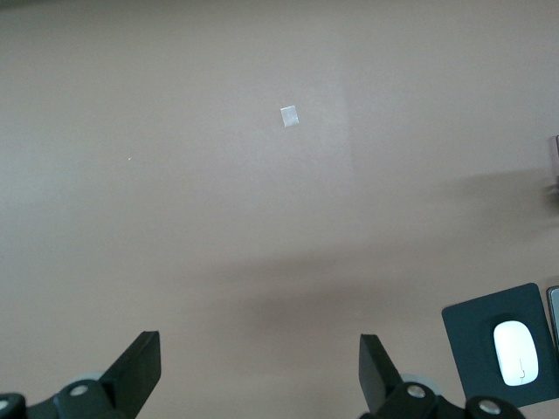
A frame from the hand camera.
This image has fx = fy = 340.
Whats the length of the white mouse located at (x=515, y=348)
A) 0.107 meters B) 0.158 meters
A)
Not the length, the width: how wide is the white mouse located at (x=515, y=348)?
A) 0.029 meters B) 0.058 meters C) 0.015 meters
B)
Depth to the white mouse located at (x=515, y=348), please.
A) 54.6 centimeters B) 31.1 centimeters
A)
